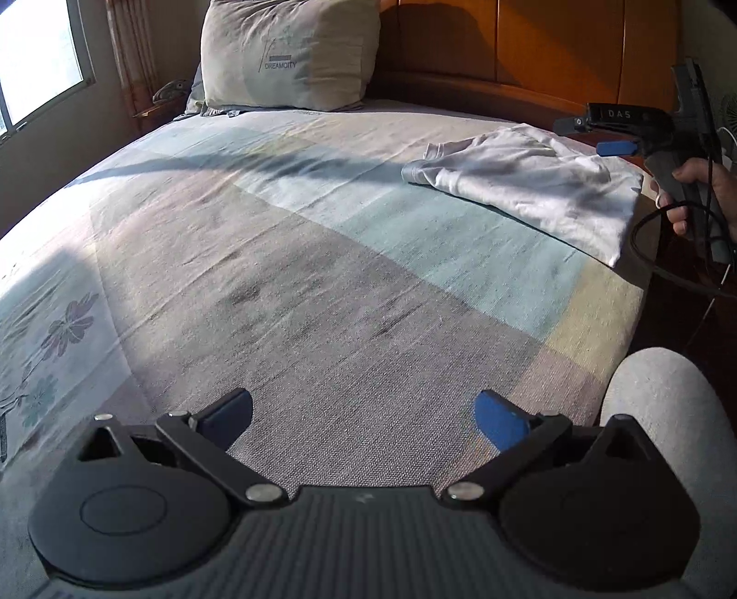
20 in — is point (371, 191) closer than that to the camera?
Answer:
Yes
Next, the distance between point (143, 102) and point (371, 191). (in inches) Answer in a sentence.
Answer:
That's roughly 91.3 in.
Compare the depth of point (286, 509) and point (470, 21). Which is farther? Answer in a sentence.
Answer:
Point (470, 21) lies farther out.
